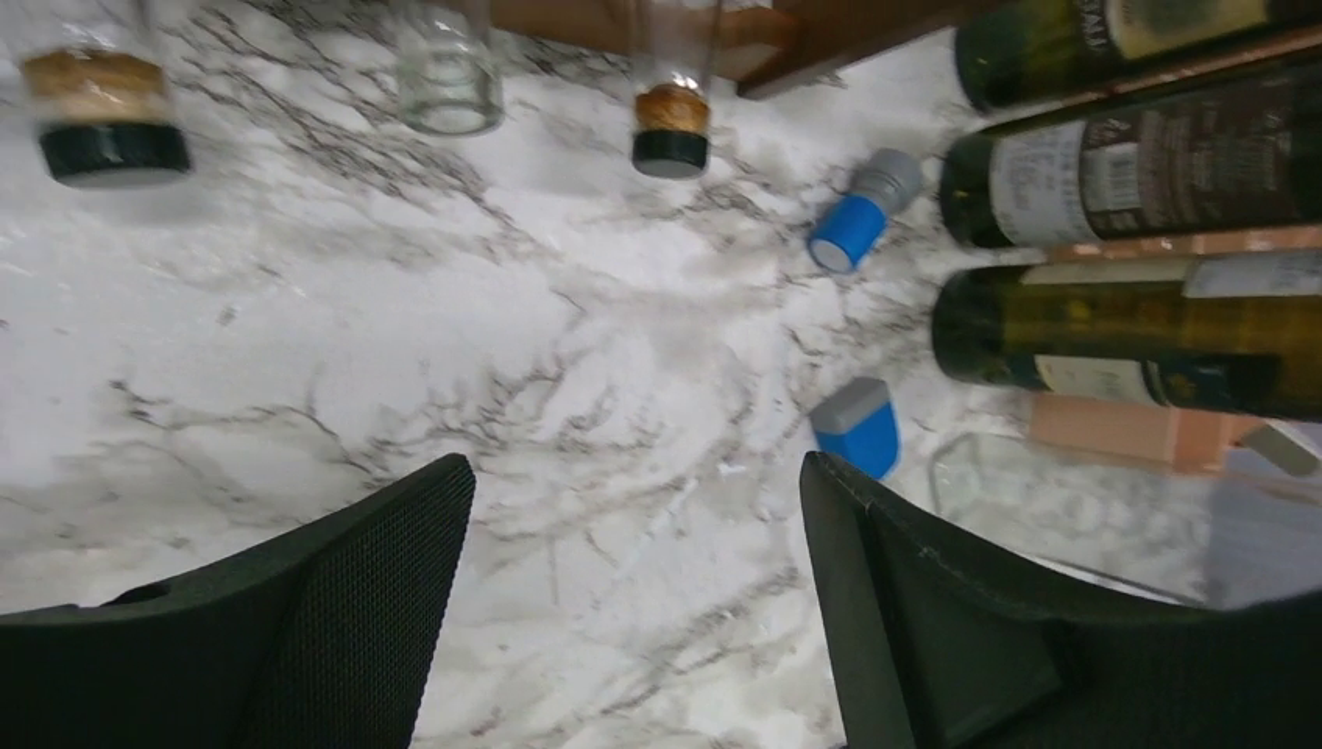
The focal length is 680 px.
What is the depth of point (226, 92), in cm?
21.2
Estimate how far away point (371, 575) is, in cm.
9.7
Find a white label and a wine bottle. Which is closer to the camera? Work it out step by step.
White label: at (1034, 156), depth ≈ 34.7 cm
Wine bottle: at (1168, 331), depth ≈ 30.2 cm
Comparison: 30.2 < 34.7
Answer: wine bottle
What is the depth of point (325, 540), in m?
0.093
